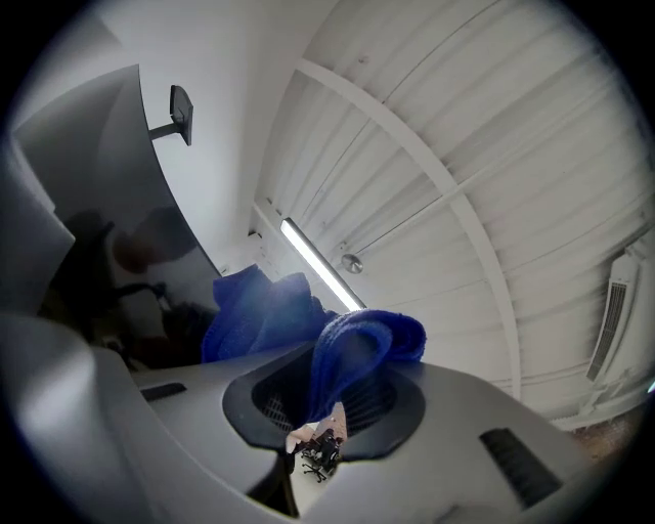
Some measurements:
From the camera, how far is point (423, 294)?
Approximately 1.4 m.
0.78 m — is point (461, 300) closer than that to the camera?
no
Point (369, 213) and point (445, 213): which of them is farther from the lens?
Point (369, 213), I'd say.
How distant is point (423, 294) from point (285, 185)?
Just about 2.0 m.
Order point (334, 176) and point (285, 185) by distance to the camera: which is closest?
Point (334, 176) is in front.
